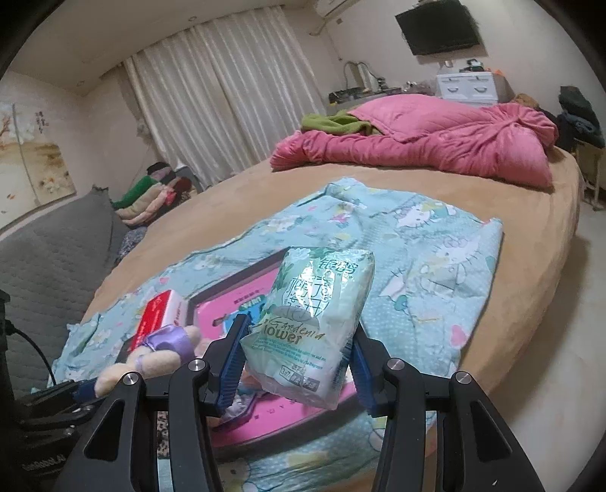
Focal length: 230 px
Pixel [339, 200] has a depth from the camera of fifty-nine centimetres.
In camera coordinates, pixel [448, 207] has a depth of thirty-eight centimetres.
The pale green tissue pack near [314, 322] has a depth from the camera of nine centimetres.
The straight-line distance between the pale green tissue pack near [314, 322] and pixel [448, 207] is forty-two centimetres.
Of the two, pixel [213, 386] and the round tan bed near [492, 197], the farther is the round tan bed near [492, 197].
Relative to the camera, pixel [285, 117] sits at a depth of two hundred sixty-seven centimetres.
The estimated depth of pixel [125, 280] from the camera is seventy-nine centimetres.
